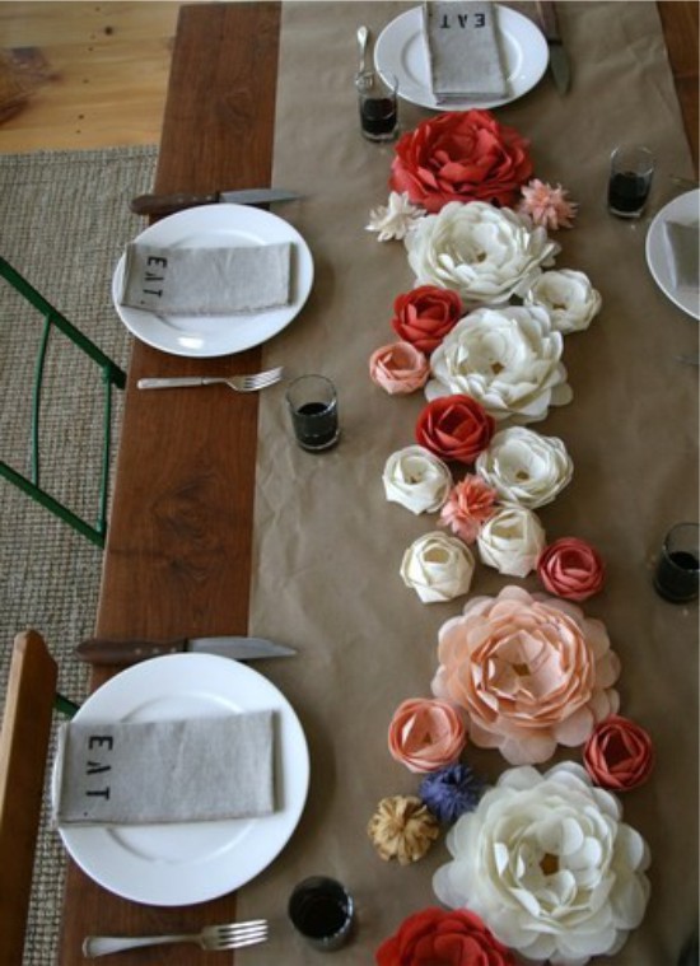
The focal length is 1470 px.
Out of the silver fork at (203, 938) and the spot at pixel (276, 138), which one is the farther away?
the spot at pixel (276, 138)
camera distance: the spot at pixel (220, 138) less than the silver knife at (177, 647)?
no
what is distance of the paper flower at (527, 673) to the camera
approx. 1.55 meters
